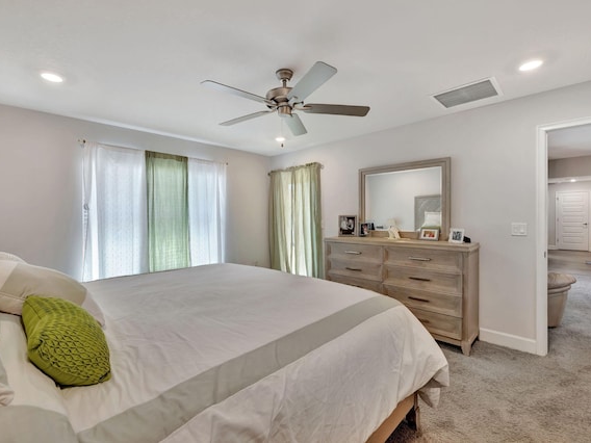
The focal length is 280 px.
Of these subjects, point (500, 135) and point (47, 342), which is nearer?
point (47, 342)

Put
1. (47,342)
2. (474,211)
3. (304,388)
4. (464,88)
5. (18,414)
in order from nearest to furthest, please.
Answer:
(18,414) → (47,342) → (304,388) → (464,88) → (474,211)

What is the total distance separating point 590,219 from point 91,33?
10.5m

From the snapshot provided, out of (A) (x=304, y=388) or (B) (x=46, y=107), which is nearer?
(A) (x=304, y=388)

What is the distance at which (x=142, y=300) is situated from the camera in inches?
68.6

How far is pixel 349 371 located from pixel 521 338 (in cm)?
245

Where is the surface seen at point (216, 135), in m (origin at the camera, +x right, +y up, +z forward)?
(-1.07, 1.16, 3.79)

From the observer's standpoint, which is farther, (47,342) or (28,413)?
(47,342)

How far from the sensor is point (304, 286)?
206cm

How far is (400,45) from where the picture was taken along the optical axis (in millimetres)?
1847

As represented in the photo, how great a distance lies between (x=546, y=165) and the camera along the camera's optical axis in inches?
104

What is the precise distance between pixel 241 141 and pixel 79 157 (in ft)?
6.49

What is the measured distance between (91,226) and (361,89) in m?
3.25

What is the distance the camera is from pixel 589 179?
22.0ft

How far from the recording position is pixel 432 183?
128 inches

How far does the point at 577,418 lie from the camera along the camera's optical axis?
5.86 ft

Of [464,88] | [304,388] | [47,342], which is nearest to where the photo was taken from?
[47,342]

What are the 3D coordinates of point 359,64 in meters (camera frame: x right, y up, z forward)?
(0.46, 1.14, 2.08)

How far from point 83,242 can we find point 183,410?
10.3 ft

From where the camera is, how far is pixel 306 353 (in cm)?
112

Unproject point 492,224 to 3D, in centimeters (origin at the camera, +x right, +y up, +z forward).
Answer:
(196, -3, 286)

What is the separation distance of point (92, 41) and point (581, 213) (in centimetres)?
1049

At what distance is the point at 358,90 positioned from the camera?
97.9 inches
